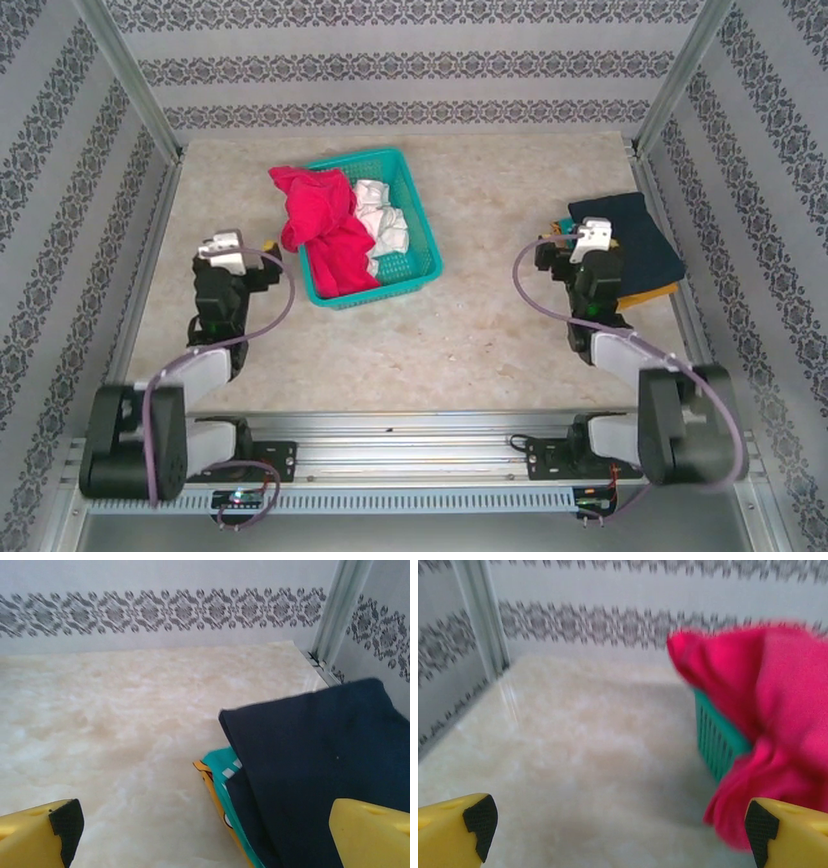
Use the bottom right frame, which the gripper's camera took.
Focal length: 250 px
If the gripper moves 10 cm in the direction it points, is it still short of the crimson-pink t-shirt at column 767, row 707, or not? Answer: No.
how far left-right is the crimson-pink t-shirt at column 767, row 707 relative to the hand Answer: Right: 8.8 cm.
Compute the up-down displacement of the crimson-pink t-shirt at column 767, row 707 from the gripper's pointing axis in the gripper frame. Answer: Up: 1.1 cm.
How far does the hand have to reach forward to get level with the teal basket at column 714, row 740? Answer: 15.2 cm.
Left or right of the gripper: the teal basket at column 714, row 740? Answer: Right.
